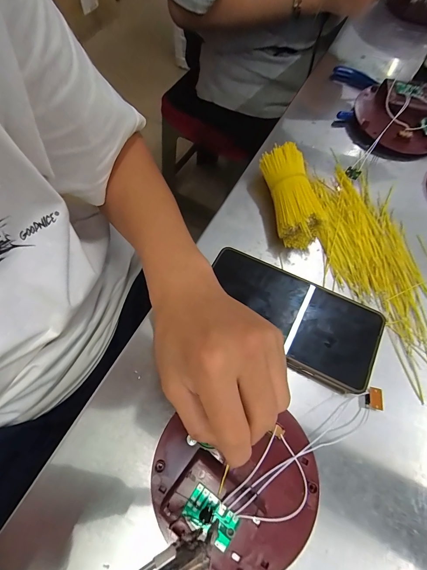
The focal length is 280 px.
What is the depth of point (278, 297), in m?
0.25
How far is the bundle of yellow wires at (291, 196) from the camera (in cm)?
29.4
